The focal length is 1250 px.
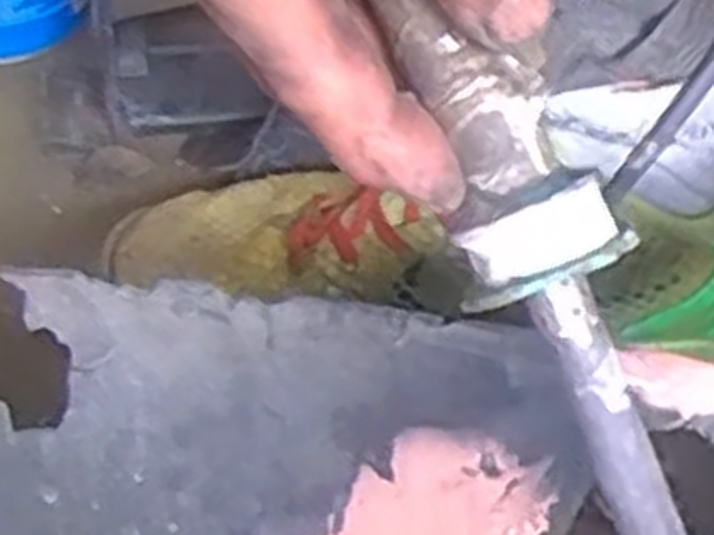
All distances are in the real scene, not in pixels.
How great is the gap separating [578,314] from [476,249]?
0.074 feet

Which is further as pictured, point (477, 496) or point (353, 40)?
point (477, 496)

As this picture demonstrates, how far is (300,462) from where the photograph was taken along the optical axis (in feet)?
0.987

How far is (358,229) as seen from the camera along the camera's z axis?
458 mm

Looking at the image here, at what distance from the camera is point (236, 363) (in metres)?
0.307

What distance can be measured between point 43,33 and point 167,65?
8.7 cm

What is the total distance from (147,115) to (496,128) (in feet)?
1.202

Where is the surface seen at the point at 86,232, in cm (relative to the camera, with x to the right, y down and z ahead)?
(-12.0, -1.5, 54.4)

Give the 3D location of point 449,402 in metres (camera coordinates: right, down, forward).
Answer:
(0.020, 0.030, 0.281)

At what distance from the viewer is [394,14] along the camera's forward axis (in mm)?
232

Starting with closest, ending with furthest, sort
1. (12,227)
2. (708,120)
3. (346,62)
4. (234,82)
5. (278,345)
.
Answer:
(346,62) → (278,345) → (708,120) → (12,227) → (234,82)

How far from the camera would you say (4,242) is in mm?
531

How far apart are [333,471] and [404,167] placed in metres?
0.098

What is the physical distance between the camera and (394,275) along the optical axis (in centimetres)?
45.0

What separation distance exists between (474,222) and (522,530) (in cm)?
7.5

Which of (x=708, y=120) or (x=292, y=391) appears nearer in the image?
(x=292, y=391)

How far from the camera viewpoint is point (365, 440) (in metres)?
0.292

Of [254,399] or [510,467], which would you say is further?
[254,399]

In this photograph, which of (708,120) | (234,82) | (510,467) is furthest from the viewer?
(234,82)

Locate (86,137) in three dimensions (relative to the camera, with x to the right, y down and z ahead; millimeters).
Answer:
(-127, -61, 574)

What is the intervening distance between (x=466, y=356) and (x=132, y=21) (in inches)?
13.84

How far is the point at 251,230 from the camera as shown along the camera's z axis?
48.0 centimetres

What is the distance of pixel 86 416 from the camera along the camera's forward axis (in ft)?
1.060
